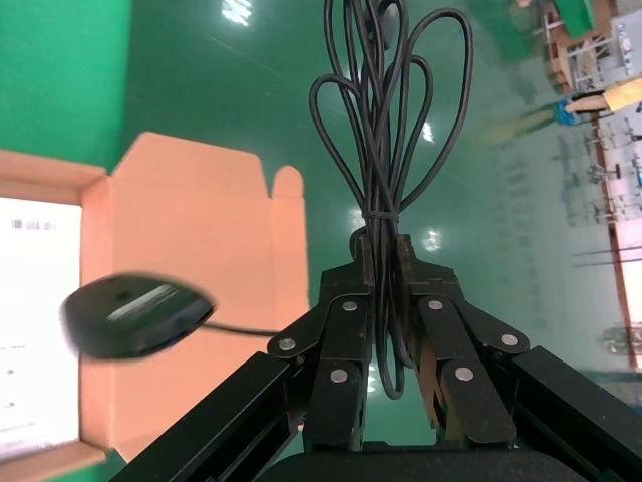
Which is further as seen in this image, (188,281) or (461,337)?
(188,281)

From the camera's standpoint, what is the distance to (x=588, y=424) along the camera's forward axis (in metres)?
0.07

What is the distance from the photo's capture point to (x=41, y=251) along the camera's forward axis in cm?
39.9

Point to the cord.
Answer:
(385, 152)

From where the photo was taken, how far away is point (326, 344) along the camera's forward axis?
99 mm

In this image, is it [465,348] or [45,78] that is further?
[45,78]

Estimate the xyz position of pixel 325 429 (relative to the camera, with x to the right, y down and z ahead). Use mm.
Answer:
(1, 32, 75)

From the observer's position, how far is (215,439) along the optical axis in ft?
0.25

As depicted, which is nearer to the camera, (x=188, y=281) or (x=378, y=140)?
(x=378, y=140)

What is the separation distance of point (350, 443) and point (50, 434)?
1.349ft

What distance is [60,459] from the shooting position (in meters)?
0.37

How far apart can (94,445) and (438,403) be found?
0.41m

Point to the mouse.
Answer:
(135, 312)

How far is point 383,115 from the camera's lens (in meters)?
0.14

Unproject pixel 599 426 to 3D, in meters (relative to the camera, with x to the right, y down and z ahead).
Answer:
(0.049, 0.032, 0.072)

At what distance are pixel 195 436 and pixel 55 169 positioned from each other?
38.3 centimetres

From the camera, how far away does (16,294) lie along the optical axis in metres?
0.38

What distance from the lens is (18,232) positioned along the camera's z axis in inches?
15.34
